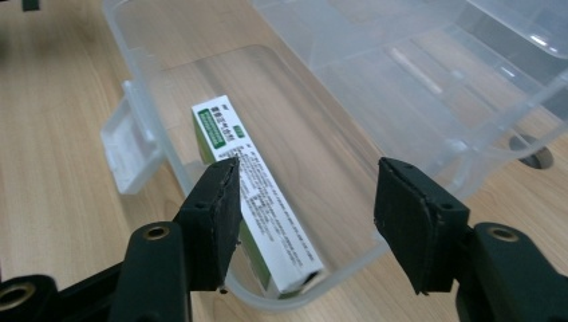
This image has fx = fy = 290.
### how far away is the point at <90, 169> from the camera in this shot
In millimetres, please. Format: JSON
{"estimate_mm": 277}

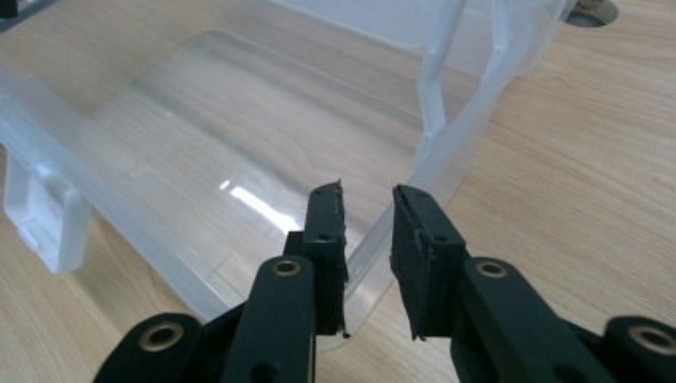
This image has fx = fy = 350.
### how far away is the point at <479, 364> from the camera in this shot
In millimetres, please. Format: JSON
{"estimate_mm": 64}

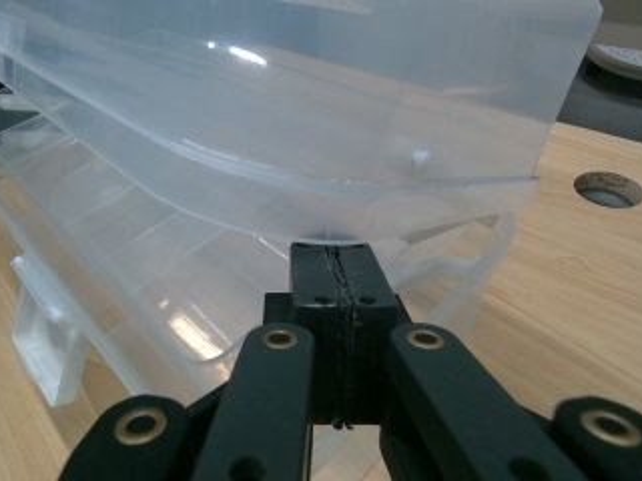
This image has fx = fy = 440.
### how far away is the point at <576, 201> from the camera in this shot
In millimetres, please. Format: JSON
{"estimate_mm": 370}

